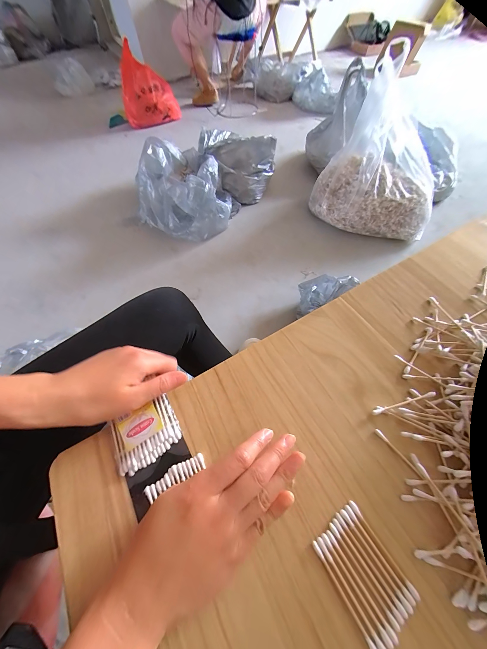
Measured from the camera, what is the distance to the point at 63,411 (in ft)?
0.661

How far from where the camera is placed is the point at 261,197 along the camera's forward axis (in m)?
1.272

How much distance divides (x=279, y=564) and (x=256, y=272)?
3.070ft

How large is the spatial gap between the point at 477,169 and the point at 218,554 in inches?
72.81

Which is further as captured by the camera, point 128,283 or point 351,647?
point 128,283

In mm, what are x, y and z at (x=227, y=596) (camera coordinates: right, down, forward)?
(-13, 214, 182)

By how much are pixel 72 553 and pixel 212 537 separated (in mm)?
133

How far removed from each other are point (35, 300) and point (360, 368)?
1.354 meters

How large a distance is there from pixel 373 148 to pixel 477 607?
1182mm

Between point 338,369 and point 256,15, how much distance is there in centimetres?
240.4

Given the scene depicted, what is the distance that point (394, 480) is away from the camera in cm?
21.4

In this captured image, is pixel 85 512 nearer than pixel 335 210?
Yes

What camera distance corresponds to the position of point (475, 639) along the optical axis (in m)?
0.165

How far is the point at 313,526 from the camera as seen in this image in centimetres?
20.0

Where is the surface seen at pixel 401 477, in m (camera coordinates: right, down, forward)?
(0.146, 0.142, 0.214)

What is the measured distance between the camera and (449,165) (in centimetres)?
117.1

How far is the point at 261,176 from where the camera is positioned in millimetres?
1206

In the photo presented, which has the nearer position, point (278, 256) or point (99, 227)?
point (278, 256)

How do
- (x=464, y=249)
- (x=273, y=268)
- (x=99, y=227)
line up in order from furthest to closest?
(x=99, y=227)
(x=273, y=268)
(x=464, y=249)

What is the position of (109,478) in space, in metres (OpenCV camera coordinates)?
(-0.129, 0.149, 0.223)

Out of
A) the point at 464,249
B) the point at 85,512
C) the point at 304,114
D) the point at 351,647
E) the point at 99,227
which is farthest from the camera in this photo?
the point at 304,114

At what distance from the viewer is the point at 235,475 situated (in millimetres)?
188

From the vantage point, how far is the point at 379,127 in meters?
0.835
